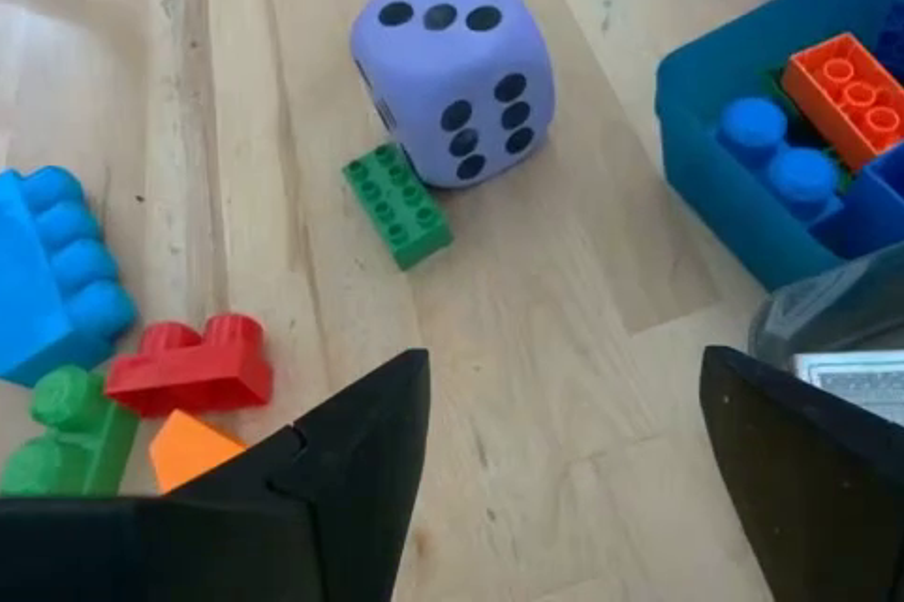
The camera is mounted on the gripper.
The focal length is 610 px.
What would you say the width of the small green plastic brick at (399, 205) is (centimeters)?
3.0 cm.

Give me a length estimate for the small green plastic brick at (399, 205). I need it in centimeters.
6.3 cm.

